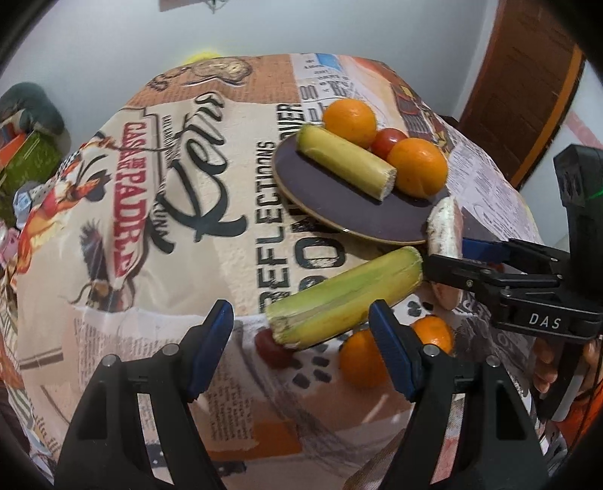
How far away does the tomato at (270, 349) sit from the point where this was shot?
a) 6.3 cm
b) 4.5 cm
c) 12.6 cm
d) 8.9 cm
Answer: c
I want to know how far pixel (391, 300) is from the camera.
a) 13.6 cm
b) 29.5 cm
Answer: a
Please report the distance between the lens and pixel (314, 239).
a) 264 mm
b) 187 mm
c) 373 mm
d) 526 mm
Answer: b
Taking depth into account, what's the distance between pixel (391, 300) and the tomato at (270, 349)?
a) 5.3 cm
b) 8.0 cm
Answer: b
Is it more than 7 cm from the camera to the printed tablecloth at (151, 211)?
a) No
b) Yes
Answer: b
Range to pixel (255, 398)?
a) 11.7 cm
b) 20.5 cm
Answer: a
